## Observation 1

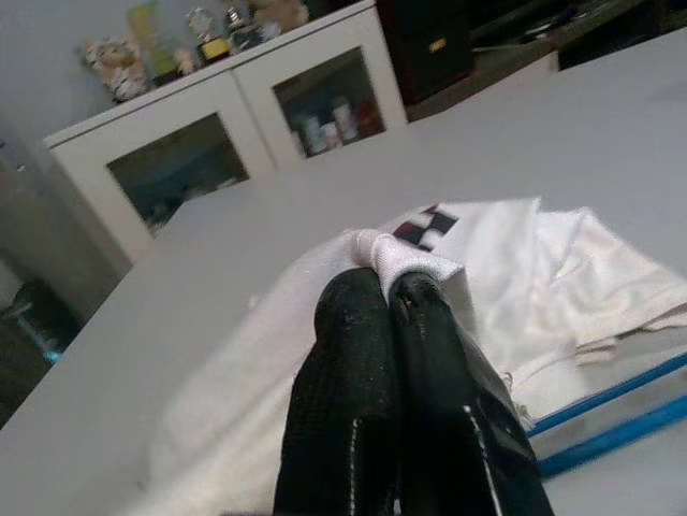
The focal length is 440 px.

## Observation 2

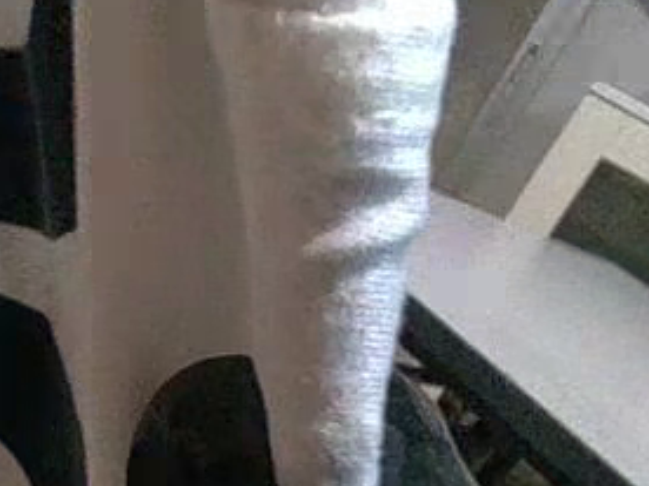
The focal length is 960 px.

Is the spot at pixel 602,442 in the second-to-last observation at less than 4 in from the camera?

No.

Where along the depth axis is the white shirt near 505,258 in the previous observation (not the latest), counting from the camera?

9.8 in.

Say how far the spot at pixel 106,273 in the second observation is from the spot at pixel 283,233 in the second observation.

1.5 in.

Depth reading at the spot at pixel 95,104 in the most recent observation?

3.6 in.

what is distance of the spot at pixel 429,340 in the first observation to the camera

2.7 in.

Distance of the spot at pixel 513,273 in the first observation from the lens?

9.5 in.

